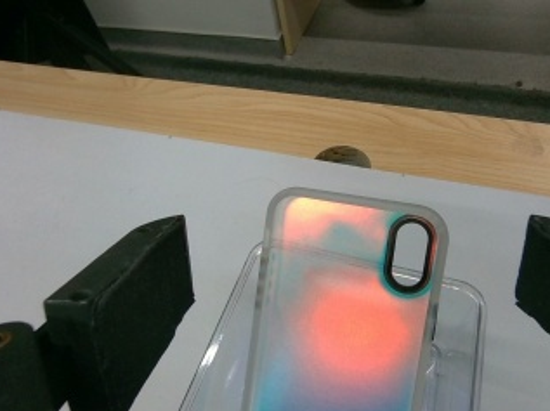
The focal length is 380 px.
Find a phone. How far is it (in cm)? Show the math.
Position in the image: (344, 323)
Endpoints: (255, 299), (434, 322)
Size in pixels = √((434 - 255)² + (322 - 299)²) = 180 px
Physical size ≈ 7.3 cm
Depth = focal length × physical size / size in pixels = 380 × 7.3 / 180 = 15.4 cm
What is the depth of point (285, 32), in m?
1.383
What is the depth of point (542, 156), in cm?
30.0
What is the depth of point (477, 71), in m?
1.298
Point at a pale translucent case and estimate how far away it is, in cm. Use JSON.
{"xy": [212, 399], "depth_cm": 19.9}
